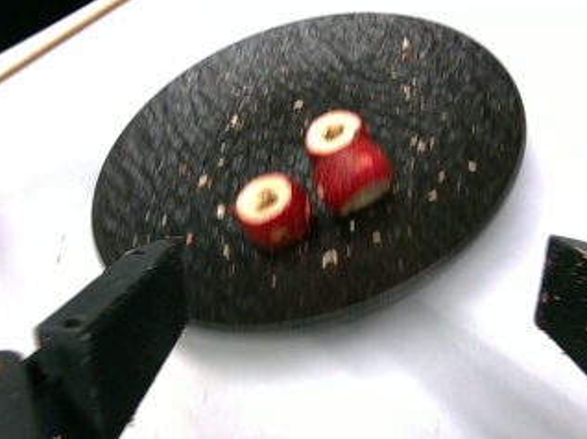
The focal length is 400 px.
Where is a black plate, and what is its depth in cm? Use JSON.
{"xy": [384, 65], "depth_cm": 22.3}
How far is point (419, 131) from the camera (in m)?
0.19
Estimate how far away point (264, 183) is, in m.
0.17
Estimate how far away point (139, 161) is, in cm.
21.9
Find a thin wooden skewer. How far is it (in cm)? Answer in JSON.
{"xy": [26, 59], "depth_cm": 39.6}
